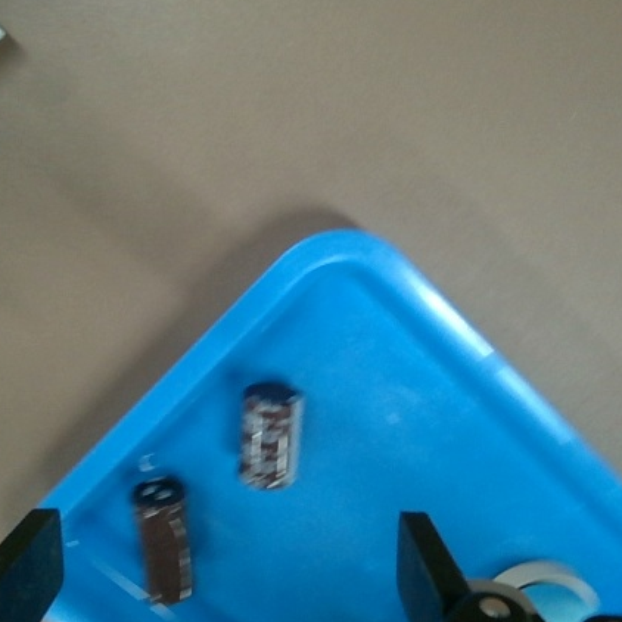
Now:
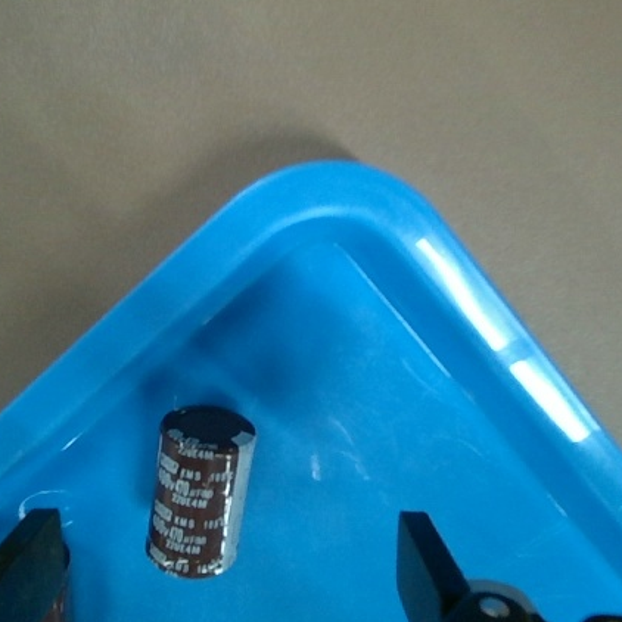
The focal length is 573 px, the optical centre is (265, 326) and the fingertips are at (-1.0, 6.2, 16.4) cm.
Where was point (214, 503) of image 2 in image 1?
[280, 440]
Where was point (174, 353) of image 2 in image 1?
[246, 352]
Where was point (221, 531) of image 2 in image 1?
[286, 458]
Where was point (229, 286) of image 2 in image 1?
[280, 307]
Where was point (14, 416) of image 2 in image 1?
[144, 406]
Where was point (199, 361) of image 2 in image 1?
[263, 354]
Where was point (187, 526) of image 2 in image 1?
[263, 456]
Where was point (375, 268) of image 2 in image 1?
[371, 290]
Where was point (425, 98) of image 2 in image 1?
[391, 180]
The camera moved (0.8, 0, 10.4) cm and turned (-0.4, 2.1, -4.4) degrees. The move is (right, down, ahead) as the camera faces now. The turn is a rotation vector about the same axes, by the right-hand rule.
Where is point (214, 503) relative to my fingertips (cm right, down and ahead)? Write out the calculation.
Match in image 1: (280, 440)
Lens distortion: small
Without the rotation = (280, 440) rotated by (0.4, -2.1, 4.4) degrees = (250, 436)
Disparity in y = 436 - 503 = -67 px
Pixels from centre = 436 - 326 = 110 px
Depth = (focal length × move down - pixels from centre × move ahead) / disparity = (573 × 0 - 110 × 10.4) / (-67) = (0 - 1144) / (-67) = -1144 / (-67) = 17.1 cm
Right of the camera = (x - centre x) × depth / focal length = (214 - 265) × 17.1 / 573 = -1.5 cm
Down from the camera = (y - centre y) × depth / focal length = (503 - 326) × 17.1 / 573 = 5.3 cm
Offset = (right, down, depth) - fingertips = (-1.5, 5.3, 17.1) - (-1.0, 6.2, 16.4) = (-0.5, -0.9, 0.7) cm
Is that point where the fingertips would close? maybe
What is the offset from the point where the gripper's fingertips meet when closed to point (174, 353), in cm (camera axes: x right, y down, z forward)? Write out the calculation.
Match in image 1: (246, 352)
Lens distortion: small
Without the rotation = (246, 352) rotated by (0.4, -2.1, 4.4) degrees = (223, 346)
Disparity in x = 223 - 174 = 49 px
Pixels from centre = 223 - 265 = -42 px
Depth = (focal length × move right - pixels from centre × move ahead) / disparity = (573 × 0.8 - (-42) × 10.4) / 49 = (458.4 - (-436.8)) / 49 = 895.2 / 49 = 18.3 cm
Right of the camera = (x - centre x) × depth / focal length = (174 - 265) × 18.3 / 573 = -2.9 cm
Down from the camera = (y - centre y) × depth / focal length = (353 - 326) × 18.3 / 573 = 0.9 cm
Offset = (right, down, depth) - fingertips = (-2.9, 0.9, 18.3) - (-1.0, 6.2, 16.4) = (-1.9, -5.3, 1.9) cm
Is that point where the fingertips would close? no
